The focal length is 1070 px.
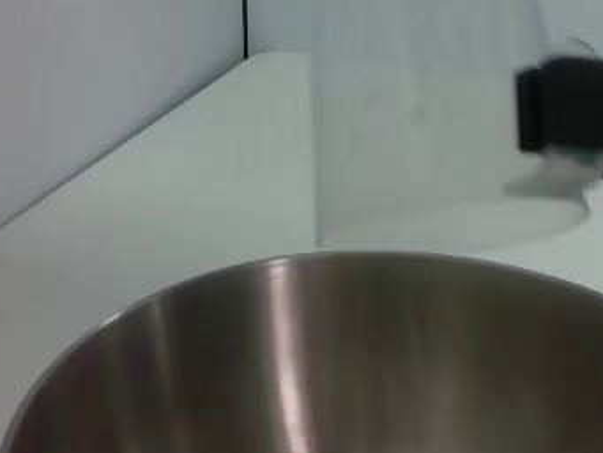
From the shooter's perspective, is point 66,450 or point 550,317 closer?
point 66,450

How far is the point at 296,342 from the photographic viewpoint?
39.5 centimetres

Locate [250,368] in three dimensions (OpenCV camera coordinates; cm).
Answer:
(-1.8, 5.1, 38.9)

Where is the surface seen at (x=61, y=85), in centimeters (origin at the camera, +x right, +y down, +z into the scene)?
(-14.4, -8.4, 64.0)

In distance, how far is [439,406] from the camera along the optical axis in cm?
39.9

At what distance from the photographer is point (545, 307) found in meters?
0.384

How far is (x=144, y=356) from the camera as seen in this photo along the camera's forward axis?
363mm

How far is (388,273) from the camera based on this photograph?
397 mm

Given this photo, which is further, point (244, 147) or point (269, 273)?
point (244, 147)

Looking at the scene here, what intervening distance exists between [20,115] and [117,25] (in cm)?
11.5

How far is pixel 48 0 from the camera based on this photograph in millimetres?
613

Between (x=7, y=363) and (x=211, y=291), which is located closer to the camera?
(x=211, y=291)

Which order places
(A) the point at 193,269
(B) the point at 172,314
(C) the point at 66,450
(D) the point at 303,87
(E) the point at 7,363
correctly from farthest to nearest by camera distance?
(D) the point at 303,87 → (A) the point at 193,269 → (E) the point at 7,363 → (B) the point at 172,314 → (C) the point at 66,450

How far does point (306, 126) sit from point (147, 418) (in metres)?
0.403

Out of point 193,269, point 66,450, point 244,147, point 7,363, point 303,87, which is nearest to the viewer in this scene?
point 66,450

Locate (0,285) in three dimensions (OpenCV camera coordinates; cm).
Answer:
(-15.3, 3.0, 54.7)

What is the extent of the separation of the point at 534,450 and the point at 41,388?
17.3 centimetres

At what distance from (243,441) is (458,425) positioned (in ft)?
0.258

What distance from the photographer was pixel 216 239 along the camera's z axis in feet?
1.937

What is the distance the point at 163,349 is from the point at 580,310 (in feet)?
0.473

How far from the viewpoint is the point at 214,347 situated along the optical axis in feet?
1.251

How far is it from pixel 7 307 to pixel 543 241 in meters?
0.284

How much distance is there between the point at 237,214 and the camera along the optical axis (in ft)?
2.033
